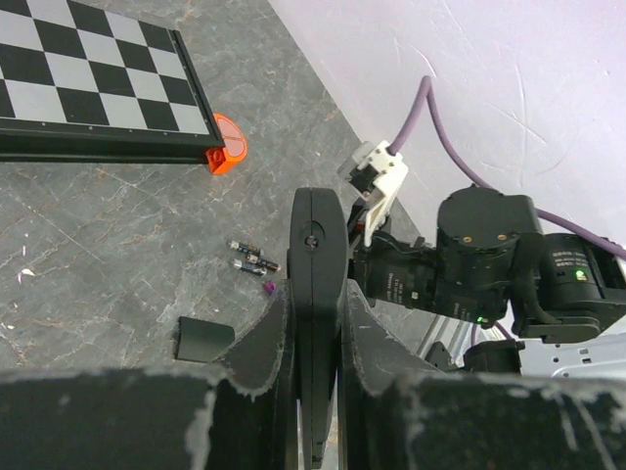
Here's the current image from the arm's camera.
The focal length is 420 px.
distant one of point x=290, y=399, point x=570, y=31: point x=570, y=31
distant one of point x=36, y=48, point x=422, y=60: point x=422, y=60
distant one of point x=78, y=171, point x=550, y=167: point x=550, y=167
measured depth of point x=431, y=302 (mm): 346
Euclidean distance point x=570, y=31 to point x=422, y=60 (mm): 220
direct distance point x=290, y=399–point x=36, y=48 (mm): 405
